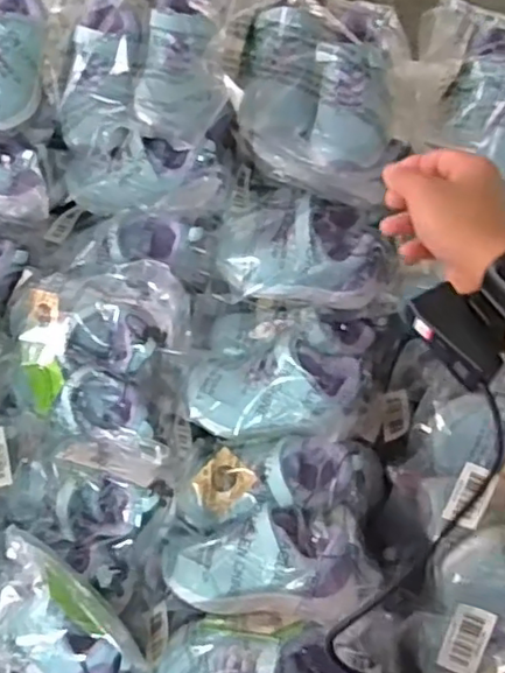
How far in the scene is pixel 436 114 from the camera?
2.271ft

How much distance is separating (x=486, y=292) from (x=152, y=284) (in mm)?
259

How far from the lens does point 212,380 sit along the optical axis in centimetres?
58.7

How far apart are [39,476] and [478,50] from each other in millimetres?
539

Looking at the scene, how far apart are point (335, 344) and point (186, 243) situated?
0.556 ft

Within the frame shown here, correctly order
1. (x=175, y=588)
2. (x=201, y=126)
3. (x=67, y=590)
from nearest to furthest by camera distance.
(x=67, y=590), (x=175, y=588), (x=201, y=126)

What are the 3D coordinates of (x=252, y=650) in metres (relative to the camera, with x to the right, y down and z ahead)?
(-0.001, 0.220, 0.496)

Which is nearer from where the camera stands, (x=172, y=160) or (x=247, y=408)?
(x=247, y=408)

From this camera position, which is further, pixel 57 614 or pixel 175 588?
pixel 175 588

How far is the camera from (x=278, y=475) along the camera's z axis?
57.6 cm

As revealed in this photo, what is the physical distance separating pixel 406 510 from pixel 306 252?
24.0 cm

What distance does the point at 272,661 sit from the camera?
19.02 inches

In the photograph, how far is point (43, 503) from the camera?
560 millimetres

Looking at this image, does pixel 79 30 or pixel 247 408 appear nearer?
pixel 247 408

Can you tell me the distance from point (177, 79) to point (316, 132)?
0.449ft

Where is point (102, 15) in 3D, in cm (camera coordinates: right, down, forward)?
(-13.9, -29.1, 64.9)

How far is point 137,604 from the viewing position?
56.7 cm

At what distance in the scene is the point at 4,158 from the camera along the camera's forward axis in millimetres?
681

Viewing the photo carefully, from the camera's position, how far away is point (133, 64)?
0.67 meters

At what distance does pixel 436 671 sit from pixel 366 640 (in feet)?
0.18

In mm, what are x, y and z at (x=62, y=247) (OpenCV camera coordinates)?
(-196, -90, 716)

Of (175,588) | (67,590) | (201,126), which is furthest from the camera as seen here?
(201,126)

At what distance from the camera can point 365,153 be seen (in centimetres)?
65.7
